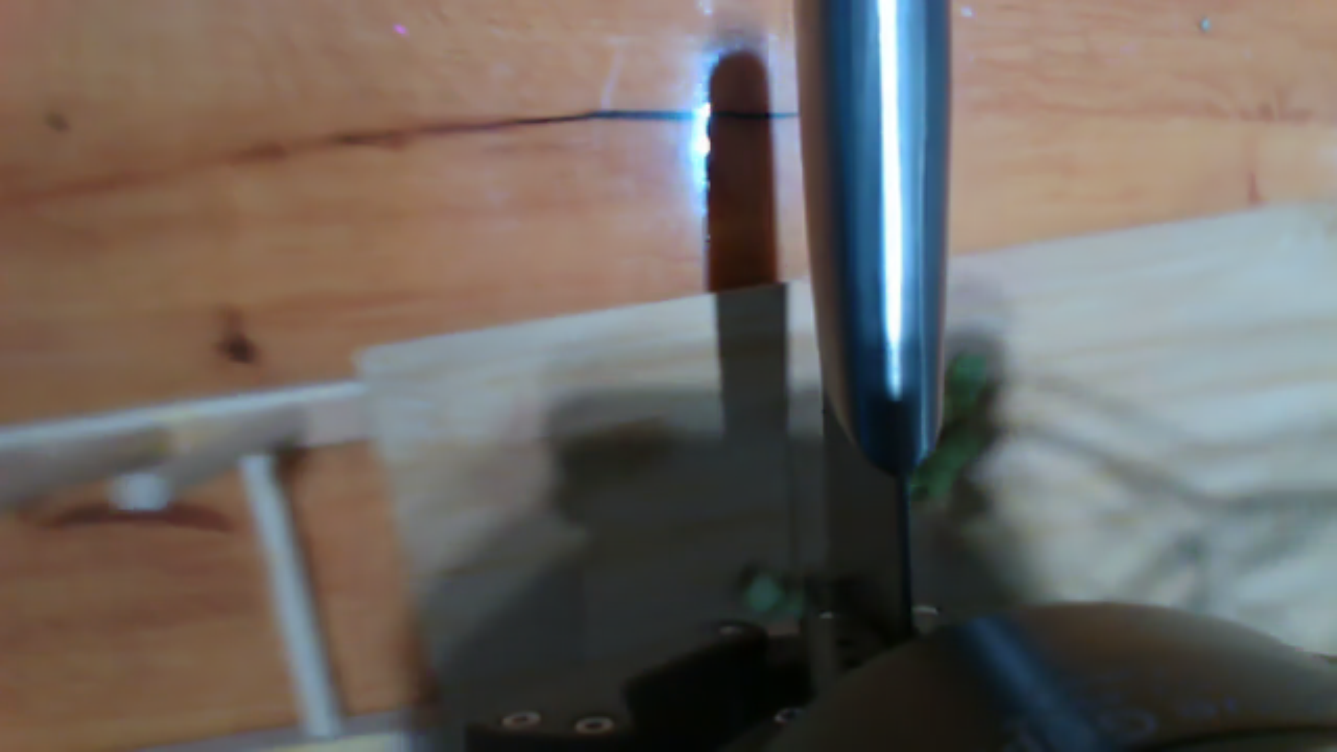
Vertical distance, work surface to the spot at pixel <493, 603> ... 1.6cm.
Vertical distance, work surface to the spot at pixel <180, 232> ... 0.0cm.
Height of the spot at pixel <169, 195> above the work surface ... 0.0cm.
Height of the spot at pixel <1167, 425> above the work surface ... 1.7cm.
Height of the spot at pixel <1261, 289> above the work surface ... 1.7cm.
